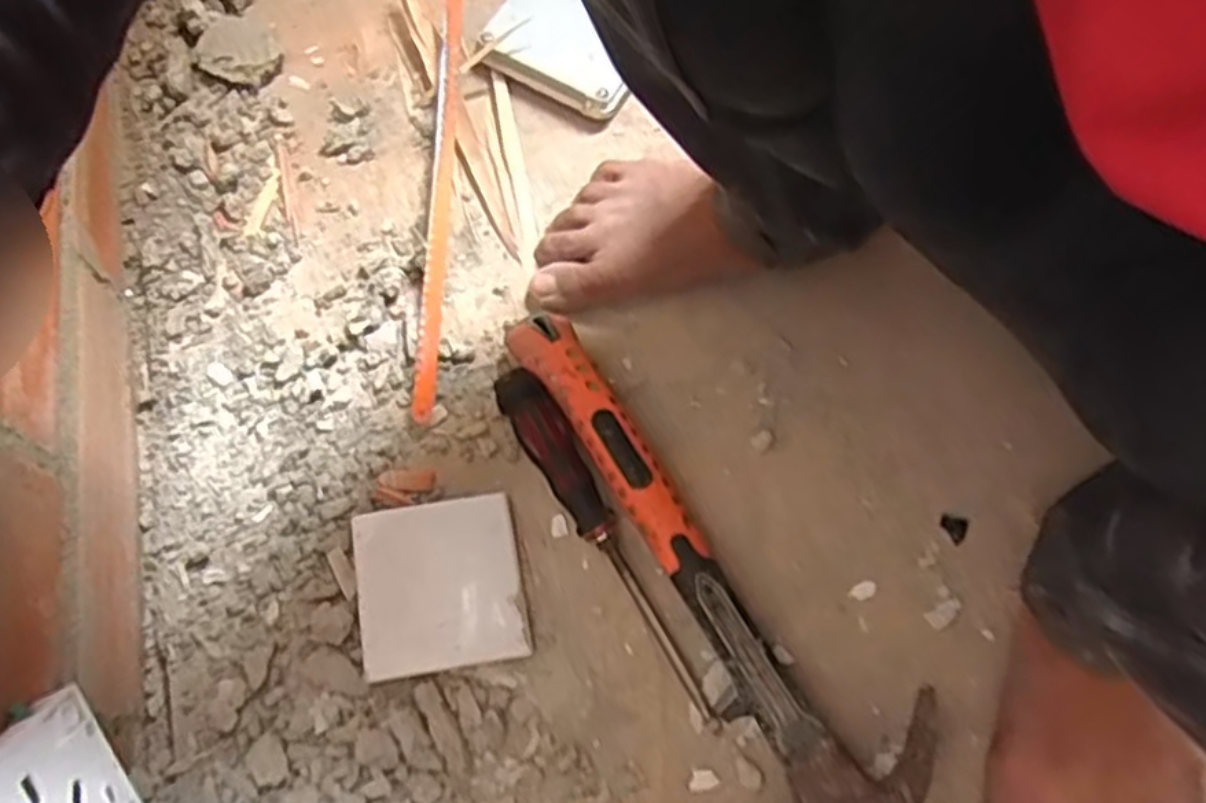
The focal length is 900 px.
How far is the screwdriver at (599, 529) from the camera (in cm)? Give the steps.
Edge pixels: (497, 376), (714, 716)
Real size parallel to the image plane ≈ 21.4 cm
Size in the image = √((714 - 497)² + (716 - 376)²) = 403 px
Depth = focal length × real size / size in the image = 900 × 21.4 / 403 = 47.8 cm
